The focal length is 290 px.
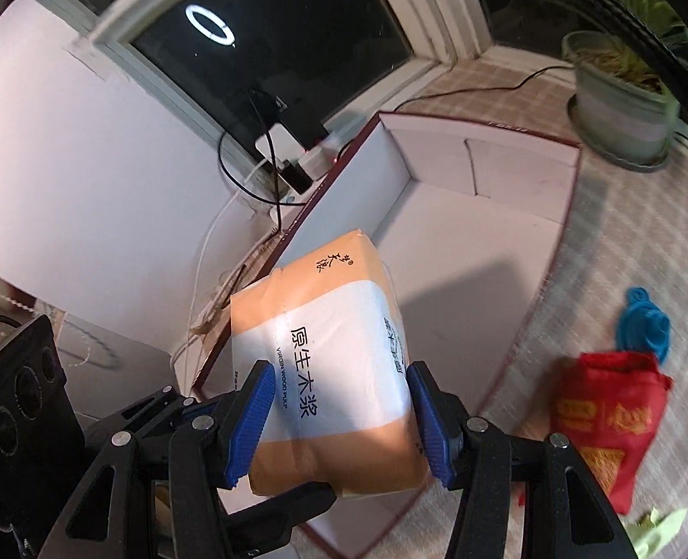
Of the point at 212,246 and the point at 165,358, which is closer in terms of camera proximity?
the point at 212,246

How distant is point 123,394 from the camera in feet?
1.317

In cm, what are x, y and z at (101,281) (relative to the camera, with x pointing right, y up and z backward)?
(-32.2, 0.1, -28.8)

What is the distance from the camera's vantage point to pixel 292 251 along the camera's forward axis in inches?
9.39

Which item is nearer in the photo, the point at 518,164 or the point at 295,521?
the point at 295,521

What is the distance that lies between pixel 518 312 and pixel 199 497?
24.5 cm

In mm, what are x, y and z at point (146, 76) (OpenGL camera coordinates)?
(-218, 230, -208)

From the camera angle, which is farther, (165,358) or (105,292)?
(165,358)

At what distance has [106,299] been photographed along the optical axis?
30.4 centimetres

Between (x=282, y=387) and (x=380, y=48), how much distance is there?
1.726 feet

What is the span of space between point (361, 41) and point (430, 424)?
0.517 m

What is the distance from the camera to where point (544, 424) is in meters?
0.164

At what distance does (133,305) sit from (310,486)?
0.387m

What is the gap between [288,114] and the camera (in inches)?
12.53

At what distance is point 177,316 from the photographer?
1.292ft

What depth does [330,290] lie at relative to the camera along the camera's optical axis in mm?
116

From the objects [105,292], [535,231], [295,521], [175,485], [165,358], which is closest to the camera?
[175,485]

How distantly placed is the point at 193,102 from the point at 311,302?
1.097 ft

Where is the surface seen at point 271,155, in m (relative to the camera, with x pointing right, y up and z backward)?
(-0.092, 0.159, -0.341)

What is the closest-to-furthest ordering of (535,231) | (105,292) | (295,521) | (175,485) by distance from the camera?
1. (175,485)
2. (295,521)
3. (535,231)
4. (105,292)

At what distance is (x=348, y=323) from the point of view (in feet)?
0.351

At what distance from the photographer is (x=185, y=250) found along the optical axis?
1.141 feet

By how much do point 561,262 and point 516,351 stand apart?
0.092m
